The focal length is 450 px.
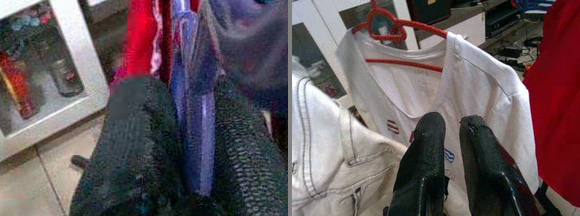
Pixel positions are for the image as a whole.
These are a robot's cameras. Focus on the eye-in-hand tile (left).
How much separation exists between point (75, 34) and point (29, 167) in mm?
365

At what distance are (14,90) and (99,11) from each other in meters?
0.273

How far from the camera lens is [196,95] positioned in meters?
0.070

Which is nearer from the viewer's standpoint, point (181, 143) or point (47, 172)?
point (181, 143)

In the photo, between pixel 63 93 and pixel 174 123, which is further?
pixel 63 93

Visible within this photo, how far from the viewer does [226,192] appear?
0.063 meters

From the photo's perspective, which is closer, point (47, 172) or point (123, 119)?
point (123, 119)

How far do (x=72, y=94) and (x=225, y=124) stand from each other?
1.115 meters

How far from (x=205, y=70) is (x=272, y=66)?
1.4 centimetres

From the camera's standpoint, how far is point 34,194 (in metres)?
1.087

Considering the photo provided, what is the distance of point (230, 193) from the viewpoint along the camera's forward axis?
62mm

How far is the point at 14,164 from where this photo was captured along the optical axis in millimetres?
1174

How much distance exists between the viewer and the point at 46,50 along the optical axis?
1068 mm

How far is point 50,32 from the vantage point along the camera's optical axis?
40.90 inches

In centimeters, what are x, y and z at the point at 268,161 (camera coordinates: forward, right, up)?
(6.5, 1.8, -0.7)

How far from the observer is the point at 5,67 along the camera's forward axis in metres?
1.032

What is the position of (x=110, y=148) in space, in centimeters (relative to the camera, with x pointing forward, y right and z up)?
(6.6, -0.5, -0.6)

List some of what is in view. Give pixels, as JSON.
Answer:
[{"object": "purple hanger", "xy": [182, 12]}]
